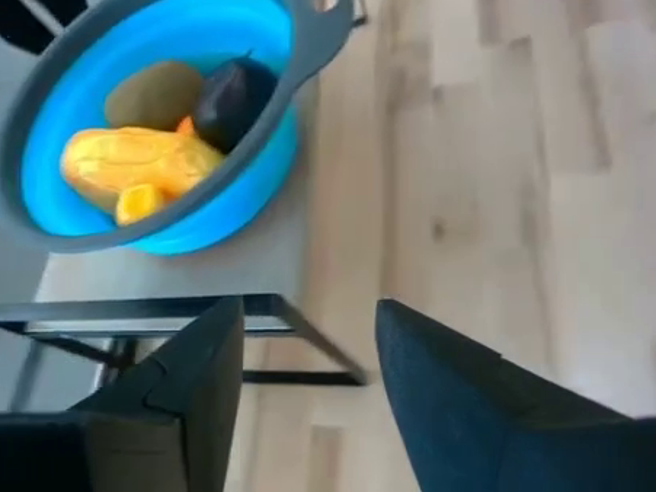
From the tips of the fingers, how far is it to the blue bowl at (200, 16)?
It's 25.2 centimetres.
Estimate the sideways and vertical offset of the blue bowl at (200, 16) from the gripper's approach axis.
Shift 5.4 centimetres left and 8.4 centimetres up.
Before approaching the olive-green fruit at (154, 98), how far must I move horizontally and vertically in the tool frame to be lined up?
It's 8.2 centimetres left and 3.5 centimetres up.
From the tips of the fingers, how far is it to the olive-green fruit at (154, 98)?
It's 22.8 centimetres.
